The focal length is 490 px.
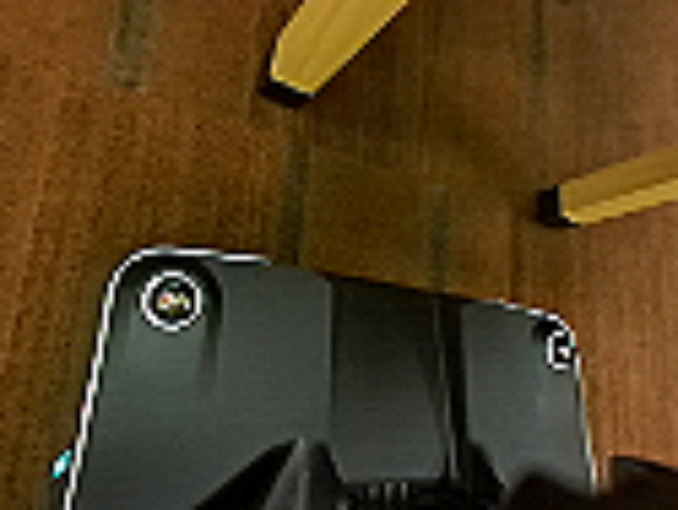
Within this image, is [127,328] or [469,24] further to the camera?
[469,24]

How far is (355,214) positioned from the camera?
93.6cm

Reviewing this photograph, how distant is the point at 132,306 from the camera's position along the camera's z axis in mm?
468

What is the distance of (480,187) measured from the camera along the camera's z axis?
1095 millimetres

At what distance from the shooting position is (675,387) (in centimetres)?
130.7

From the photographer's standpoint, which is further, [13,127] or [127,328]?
[13,127]

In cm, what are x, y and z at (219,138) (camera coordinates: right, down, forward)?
(-19.8, -19.6, 84.1)

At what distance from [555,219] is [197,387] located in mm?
952

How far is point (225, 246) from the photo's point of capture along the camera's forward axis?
815 millimetres

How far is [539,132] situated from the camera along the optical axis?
3.989 ft

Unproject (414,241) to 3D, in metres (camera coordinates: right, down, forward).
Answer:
(0.155, -0.028, 0.993)

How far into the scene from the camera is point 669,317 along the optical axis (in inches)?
53.12

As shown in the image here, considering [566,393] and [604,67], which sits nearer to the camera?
[566,393]

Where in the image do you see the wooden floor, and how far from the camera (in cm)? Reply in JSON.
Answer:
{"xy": [40, 149], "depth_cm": 72.9}

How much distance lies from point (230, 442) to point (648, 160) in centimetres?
92.9

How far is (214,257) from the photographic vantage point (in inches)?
19.88

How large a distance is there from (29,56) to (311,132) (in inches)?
17.22

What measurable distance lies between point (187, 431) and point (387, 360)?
0.244 m
